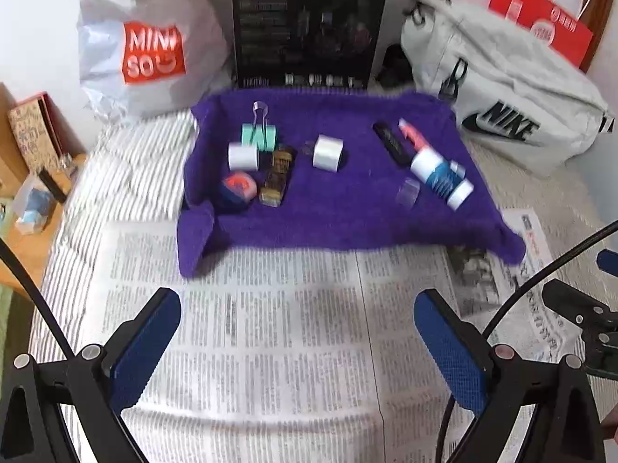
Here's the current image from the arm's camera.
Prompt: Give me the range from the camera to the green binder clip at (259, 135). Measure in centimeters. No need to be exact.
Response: 33 cm.

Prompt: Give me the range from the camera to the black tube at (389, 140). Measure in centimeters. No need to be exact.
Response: 35 cm.

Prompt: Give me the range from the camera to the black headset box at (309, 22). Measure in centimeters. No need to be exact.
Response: 33 cm.

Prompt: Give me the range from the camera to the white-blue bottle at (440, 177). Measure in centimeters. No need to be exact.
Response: 29 cm.

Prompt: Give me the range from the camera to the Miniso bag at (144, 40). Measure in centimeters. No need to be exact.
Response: 26 cm.

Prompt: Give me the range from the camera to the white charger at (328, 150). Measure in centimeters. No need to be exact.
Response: 31 cm.

